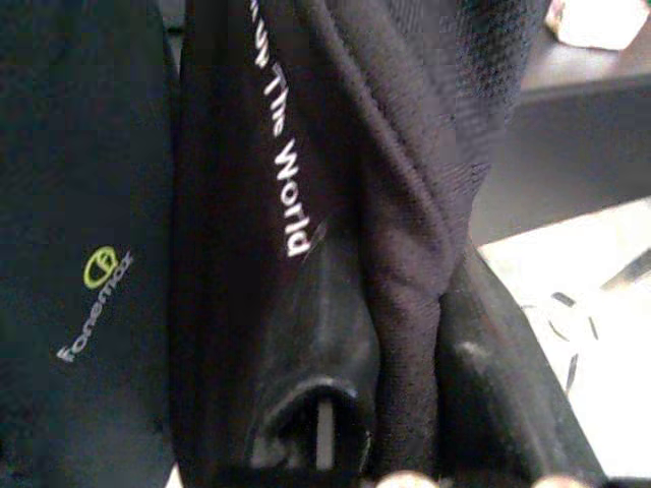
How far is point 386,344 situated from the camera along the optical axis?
0.063 meters

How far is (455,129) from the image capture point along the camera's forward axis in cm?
6.5

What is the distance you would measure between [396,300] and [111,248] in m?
0.195

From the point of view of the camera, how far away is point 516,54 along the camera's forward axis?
65 millimetres

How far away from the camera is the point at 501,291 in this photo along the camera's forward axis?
0.067 metres

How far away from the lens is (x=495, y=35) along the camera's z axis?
6.4 cm

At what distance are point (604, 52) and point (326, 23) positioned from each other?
569 millimetres

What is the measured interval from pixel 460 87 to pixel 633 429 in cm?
103.8

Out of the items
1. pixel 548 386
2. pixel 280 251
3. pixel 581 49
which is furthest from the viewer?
pixel 581 49

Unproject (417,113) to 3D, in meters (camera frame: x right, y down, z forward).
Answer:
(0.014, -0.020, 0.064)

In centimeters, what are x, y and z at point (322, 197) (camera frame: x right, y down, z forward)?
(0.0, -1.0, 9.4)

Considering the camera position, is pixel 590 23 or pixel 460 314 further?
pixel 590 23

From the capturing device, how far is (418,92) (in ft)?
0.211

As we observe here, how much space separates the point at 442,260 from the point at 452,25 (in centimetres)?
3.7

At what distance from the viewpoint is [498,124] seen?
67 mm

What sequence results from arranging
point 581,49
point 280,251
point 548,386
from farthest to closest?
point 581,49
point 280,251
point 548,386

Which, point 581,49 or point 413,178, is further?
point 581,49

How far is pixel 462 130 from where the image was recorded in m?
0.066

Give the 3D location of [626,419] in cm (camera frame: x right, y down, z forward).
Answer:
(61.0, 36.2, 82.7)

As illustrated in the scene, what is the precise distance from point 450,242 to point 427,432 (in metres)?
0.029

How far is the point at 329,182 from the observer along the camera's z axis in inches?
3.63

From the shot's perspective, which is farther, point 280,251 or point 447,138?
point 280,251
